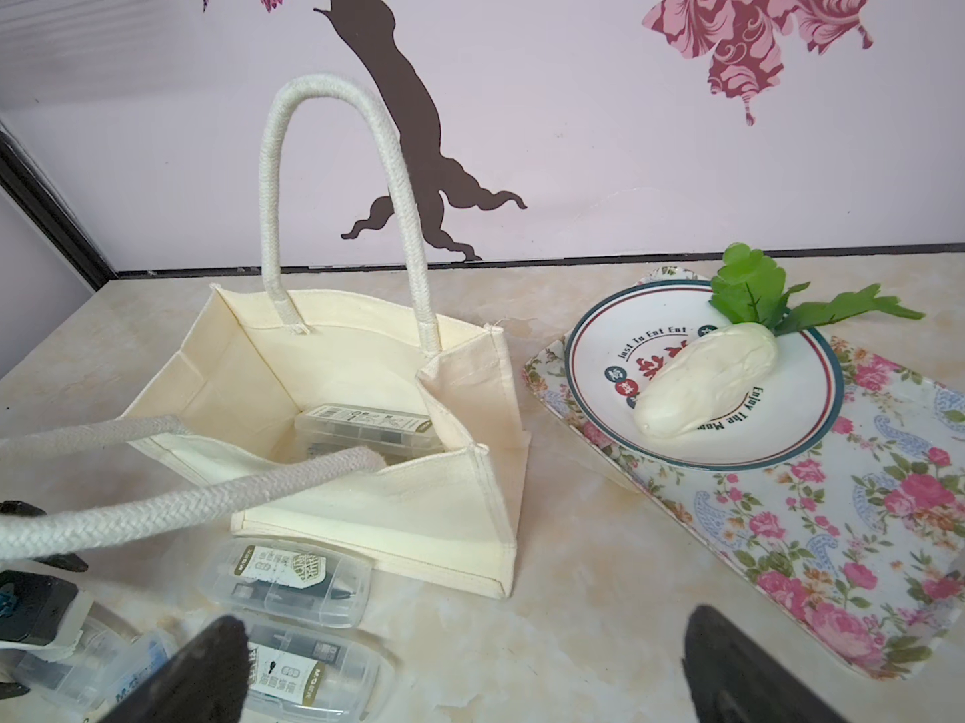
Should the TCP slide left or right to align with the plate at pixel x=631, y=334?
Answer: right
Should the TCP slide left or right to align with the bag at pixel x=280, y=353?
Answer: left
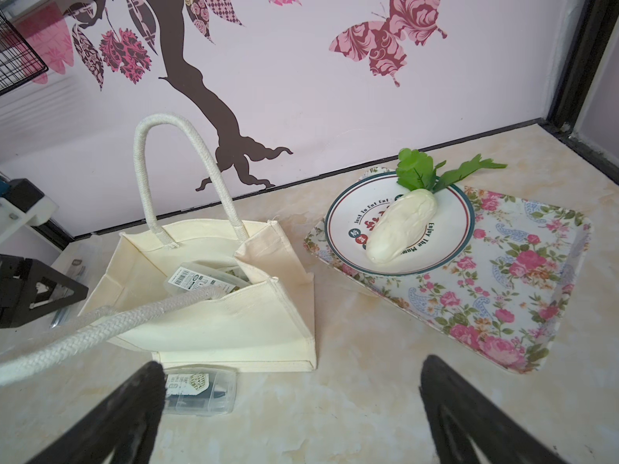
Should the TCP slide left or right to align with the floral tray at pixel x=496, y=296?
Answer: right
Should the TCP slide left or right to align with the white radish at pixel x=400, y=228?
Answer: right
